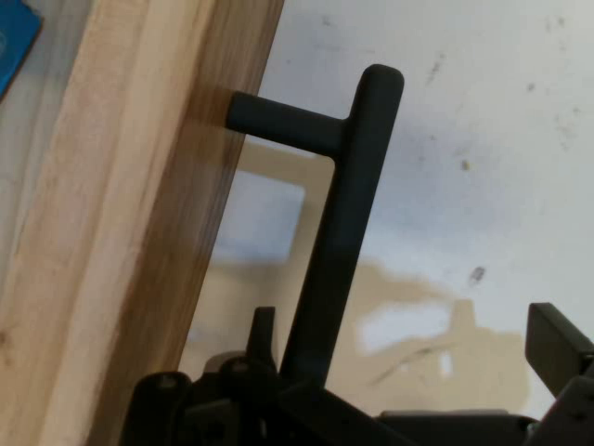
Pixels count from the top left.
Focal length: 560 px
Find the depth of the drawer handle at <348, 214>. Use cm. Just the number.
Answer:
17.3
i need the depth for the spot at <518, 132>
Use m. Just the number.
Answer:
0.259
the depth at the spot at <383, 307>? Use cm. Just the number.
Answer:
25.2
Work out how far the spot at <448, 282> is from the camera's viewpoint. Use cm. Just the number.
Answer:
25.2
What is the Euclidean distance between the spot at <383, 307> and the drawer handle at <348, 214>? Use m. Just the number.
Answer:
0.092
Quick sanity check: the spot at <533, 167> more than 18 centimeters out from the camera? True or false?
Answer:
true
